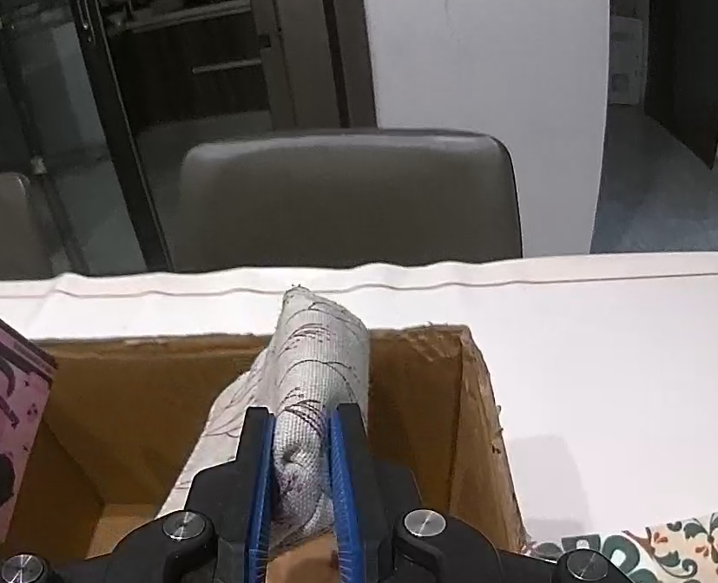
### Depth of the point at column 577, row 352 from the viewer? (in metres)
0.40 m

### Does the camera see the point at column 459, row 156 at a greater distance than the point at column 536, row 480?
yes

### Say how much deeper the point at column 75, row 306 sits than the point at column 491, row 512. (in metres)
0.35 m

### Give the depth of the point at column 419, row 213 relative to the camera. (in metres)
0.53 m

